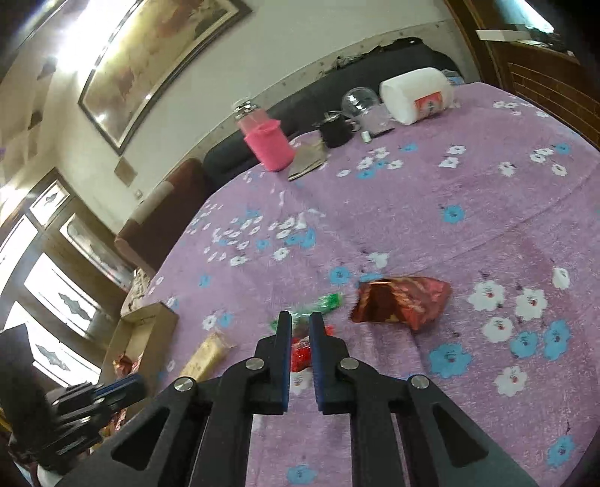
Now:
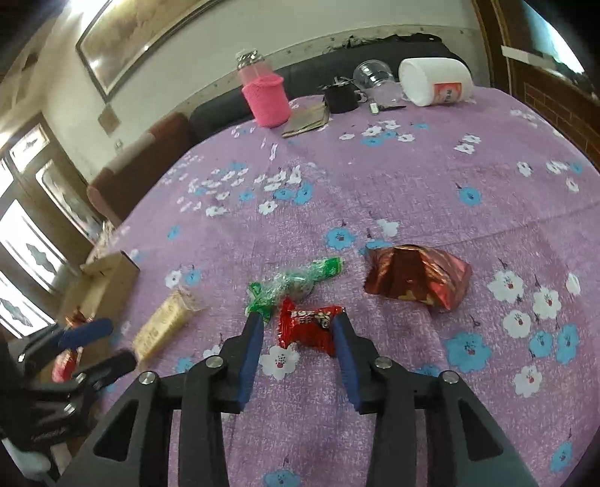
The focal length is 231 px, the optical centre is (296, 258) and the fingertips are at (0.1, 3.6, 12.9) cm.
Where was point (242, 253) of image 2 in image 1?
[264, 296]
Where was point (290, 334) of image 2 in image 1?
[301, 359]
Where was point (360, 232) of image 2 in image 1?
[355, 268]
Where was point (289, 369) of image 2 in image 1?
[305, 386]
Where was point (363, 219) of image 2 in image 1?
[357, 257]
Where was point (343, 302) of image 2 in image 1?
[343, 330]
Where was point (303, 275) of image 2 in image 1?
[310, 311]
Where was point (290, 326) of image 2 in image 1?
[301, 352]
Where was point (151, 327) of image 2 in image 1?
[194, 363]
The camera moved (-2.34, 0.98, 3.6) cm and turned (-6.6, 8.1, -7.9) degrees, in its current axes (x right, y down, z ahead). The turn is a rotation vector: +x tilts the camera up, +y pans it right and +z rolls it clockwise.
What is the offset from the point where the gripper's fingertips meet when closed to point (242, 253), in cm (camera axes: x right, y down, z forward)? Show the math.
Match in image 1: (264, 296)
Lens distortion: small
With the camera's turn undone = (264, 296) rotated by (6.6, -8.1, 7.9) degrees = (227, 263)
Shift in x = 227 − 242 = -15 px
Pixels from centre = 227 − 296 = -69 px
Depth = (focal length × move right − pixels from centre × move ahead) / shift = (231 × (-2.34) − (-69) × 3.6) / (-15) = (-540.54 − (-248.4)) / (-15) = -292.14 / (-15) = 19.5 cm
Right of the camera = (x − centre x) × depth / focal length = (242 − 296) × 19.5 / 231 = -4.6 cm
Down from the camera = (y − centre y) × depth / focal length = (253 − 258) × 19.5 / 231 = -0.4 cm
From the fingertips = (right, down, depth) − fingertips = (-4.6, -0.4, 19.5) − (0.1, 3.6, 12.9) = (-4.7, -4.0, 6.6) cm
Between the fingers? no
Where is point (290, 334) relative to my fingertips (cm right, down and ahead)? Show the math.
Match in image 1: (301, 359)
Lens distortion: small
With the camera's turn undone = (301, 359) rotated by (6.6, -8.1, 7.9) degrees = (257, 327)
Shift in x = 257 − 290 = -33 px
Pixels from centre = 257 − 296 = -39 px
Depth = (focal length × move right − pixels from centre × move ahead) / shift = (231 × (-2.34) − (-39) × 3.6) / (-33) = (-540.54 − (-140.4)) / (-33) = -400.14 / (-33) = 12.1 cm
Right of the camera ≈ -0.3 cm
Down from the camera ≈ 4.2 cm
From the fingertips = (right, down, depth) − fingertips = (-0.3, 4.2, 12.1) − (0.1, 3.6, 12.9) = (-0.4, 0.6, -0.8) cm
Between the fingers? yes
